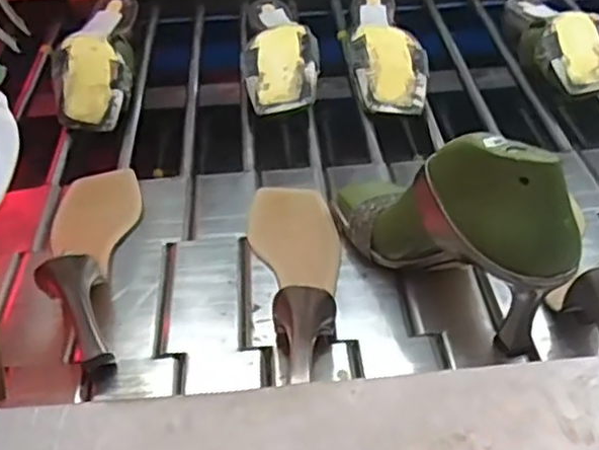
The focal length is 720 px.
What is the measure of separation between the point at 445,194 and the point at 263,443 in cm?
21.2

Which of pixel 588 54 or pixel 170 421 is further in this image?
pixel 588 54

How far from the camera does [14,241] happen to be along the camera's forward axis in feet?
2.23

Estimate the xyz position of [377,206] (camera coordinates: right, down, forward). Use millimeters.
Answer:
(64, -15, 589)

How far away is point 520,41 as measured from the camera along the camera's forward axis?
2.862 ft

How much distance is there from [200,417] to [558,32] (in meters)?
0.58

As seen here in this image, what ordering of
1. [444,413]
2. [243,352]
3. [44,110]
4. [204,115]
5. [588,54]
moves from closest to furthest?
[444,413] < [243,352] < [588,54] < [44,110] < [204,115]

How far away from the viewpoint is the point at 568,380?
446 mm

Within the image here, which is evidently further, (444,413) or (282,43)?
(282,43)

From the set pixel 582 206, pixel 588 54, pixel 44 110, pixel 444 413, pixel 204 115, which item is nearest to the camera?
pixel 444 413

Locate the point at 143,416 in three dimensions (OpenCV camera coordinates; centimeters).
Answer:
(-9.3, 11.4, 42.9)

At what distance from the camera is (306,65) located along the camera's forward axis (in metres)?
0.77

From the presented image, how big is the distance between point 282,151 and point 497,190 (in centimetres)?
64.8

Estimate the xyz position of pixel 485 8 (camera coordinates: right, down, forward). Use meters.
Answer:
(0.254, -0.295, 0.990)

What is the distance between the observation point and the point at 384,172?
27.45 inches

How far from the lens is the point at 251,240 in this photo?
619mm

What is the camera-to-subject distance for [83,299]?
0.52 meters

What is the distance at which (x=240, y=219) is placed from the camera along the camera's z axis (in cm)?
64.3

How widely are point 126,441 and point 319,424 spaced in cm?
11.1

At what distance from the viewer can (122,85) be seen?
0.77 m

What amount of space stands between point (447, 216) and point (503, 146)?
0.06 meters

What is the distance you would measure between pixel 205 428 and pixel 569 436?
0.687 ft

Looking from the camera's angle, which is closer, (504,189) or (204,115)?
(504,189)
